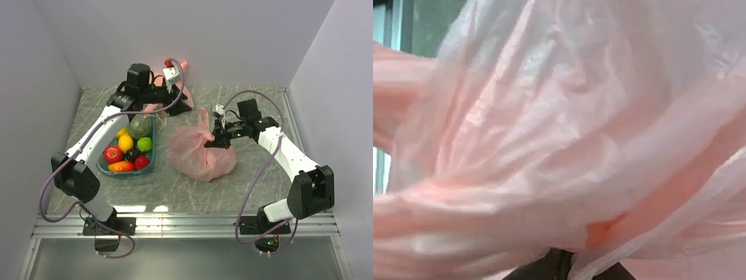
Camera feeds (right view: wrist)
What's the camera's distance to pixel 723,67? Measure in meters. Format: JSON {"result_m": 0.084}
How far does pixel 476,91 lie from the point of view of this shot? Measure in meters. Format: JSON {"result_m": 0.076}
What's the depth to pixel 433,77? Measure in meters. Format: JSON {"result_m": 0.077}
